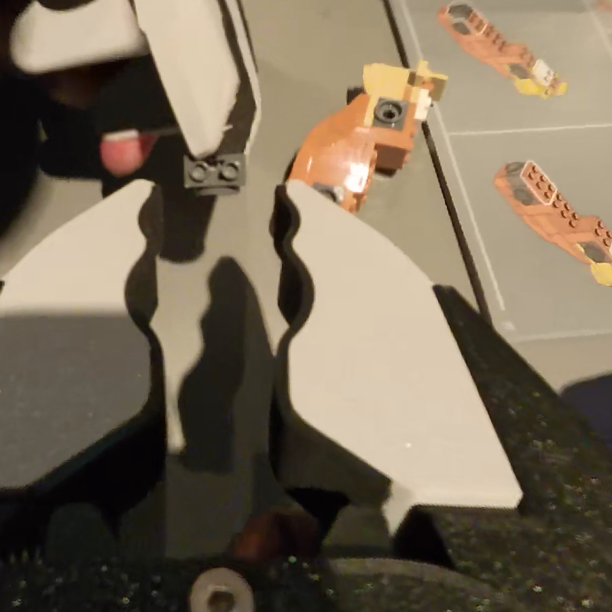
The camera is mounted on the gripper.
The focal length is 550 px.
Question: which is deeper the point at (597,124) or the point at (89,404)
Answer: The point at (597,124).

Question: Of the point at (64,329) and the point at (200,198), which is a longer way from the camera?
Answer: The point at (200,198).

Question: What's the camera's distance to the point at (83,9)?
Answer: About 12.9 cm.

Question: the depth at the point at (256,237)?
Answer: About 22.3 cm.

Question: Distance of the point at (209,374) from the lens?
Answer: About 20.4 cm.

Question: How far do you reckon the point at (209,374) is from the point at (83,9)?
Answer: About 13.0 cm.

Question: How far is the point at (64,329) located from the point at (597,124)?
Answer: About 26.9 cm.

